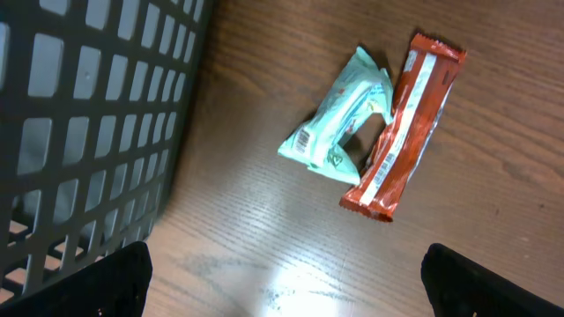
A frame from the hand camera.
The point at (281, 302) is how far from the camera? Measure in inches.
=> 12.9 inches.
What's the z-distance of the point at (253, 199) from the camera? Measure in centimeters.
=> About 31.6 centimeters from the camera.
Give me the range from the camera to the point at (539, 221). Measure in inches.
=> Roughly 10.8 inches from the viewpoint.
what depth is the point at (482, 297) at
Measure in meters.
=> Its depth is about 0.068 meters.
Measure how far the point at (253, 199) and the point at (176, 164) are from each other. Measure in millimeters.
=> 96 millimeters or so.
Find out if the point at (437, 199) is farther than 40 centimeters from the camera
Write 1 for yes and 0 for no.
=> 0
